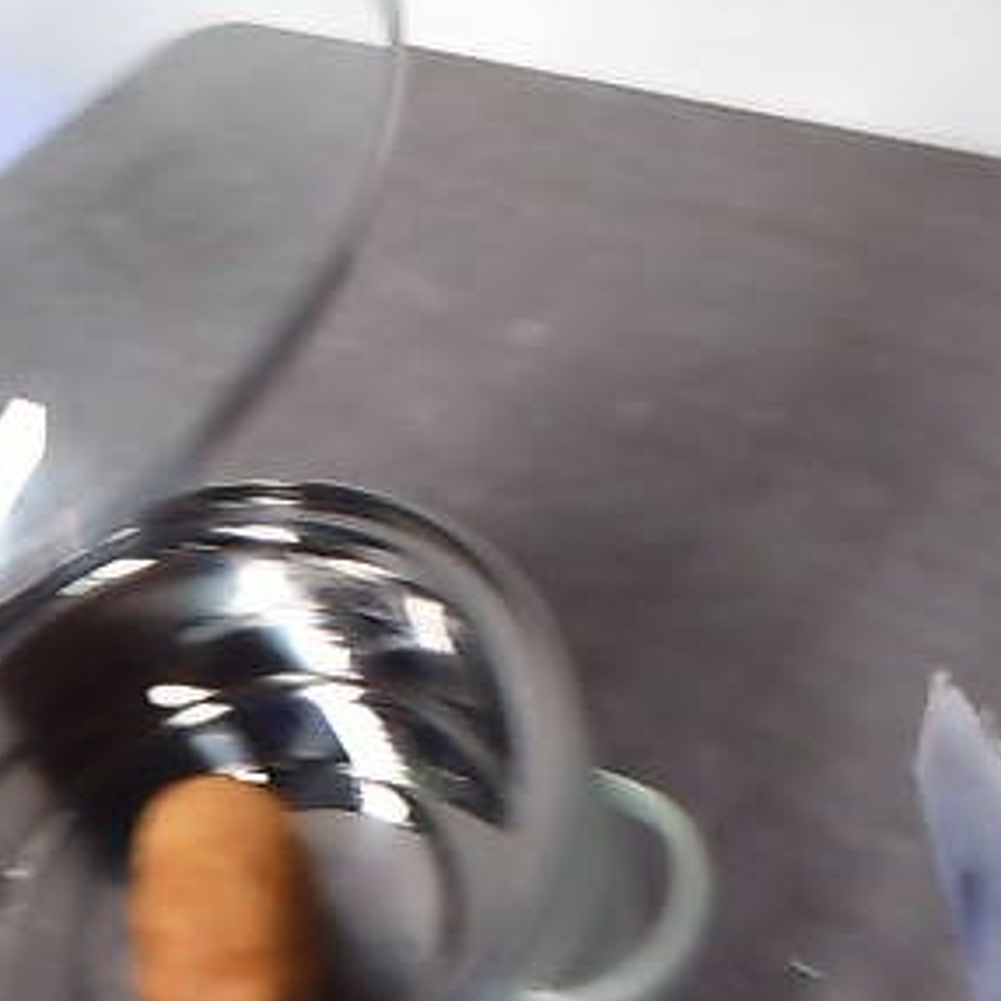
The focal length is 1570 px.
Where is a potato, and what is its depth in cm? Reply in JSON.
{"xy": [218, 925], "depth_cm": 45.9}
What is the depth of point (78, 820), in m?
0.566
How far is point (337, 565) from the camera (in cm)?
52.5
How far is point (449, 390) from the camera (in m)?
0.767
